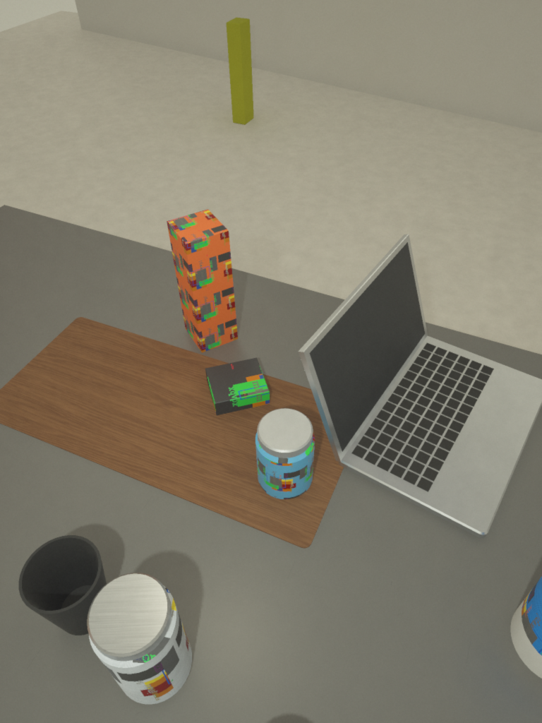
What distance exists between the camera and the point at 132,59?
4.44m

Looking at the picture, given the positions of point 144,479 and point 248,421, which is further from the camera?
point 248,421

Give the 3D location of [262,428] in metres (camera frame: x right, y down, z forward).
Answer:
(-0.011, 0.082, 0.666)

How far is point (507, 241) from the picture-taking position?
2465 millimetres

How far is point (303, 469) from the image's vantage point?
0.68m

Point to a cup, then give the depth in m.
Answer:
(63, 582), 0.618 m

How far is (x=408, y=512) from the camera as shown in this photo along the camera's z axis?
2.301ft

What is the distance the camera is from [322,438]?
0.79m

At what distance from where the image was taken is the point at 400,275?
2.675ft

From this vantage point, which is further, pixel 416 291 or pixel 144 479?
pixel 416 291

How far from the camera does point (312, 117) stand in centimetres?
351.5

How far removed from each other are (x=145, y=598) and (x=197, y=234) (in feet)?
1.61

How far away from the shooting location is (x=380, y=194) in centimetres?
279.0

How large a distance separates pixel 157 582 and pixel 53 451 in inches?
14.06

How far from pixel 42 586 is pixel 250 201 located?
95.29 inches

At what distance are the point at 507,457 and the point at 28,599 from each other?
1.982ft

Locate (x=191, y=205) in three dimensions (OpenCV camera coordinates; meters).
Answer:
(-0.398, -0.780, 2.748)

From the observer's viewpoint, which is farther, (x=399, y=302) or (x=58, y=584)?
(x=399, y=302)
